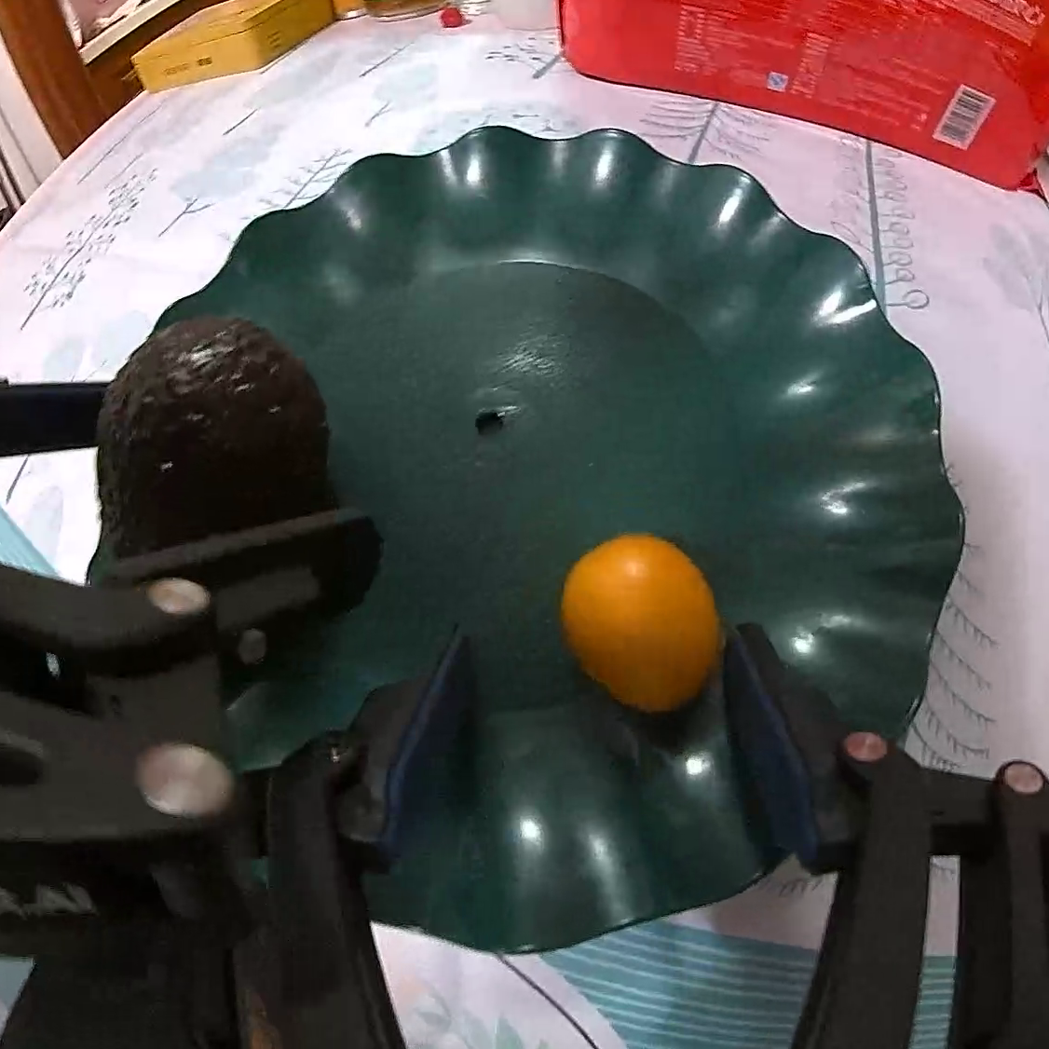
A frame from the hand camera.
Q: Is it accurate to tell a viewer of this photo that the red cup package sits on the left side of the dark bumpy avocado?
A: no
Q: Moving from the dark bumpy avocado to the small orange fruit at (643,629), does the horizontal pixel coordinate increase?
A: yes
Q: Should the photographer's focus distance for the dark bumpy avocado be set farther or nearer compared with that for the red cup package?
A: nearer
Q: Turned a quarter turn counterclockwise, would the small orange fruit at (643,629) sit above the red cup package in the picture?
A: no
Q: Treating the image as a 2D array with row 0 at the bottom, is the red cup package in a higher-numbered row than the dark bumpy avocado?
A: yes
